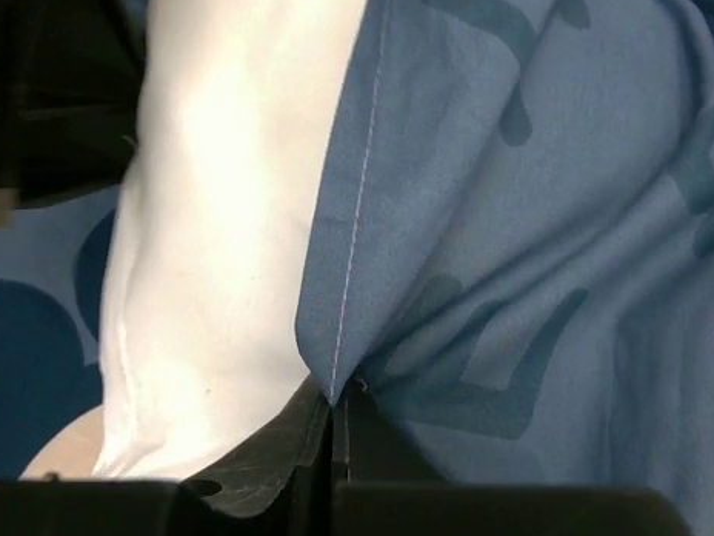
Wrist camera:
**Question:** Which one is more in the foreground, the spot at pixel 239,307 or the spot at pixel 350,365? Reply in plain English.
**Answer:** Closer: the spot at pixel 350,365

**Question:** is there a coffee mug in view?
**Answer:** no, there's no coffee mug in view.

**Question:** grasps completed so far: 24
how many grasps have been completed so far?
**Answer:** 24 grasps

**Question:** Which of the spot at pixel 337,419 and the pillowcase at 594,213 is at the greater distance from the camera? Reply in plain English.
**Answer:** The pillowcase at 594,213 is further.

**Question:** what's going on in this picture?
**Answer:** a dark gripper is holding the stitched edge of a blue patterned cloth next to something soft and white.

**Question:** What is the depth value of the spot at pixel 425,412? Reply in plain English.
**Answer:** About 16.1 cm from the camera.

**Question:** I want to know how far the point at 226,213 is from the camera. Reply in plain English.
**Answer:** Roughly 16.9 cm.

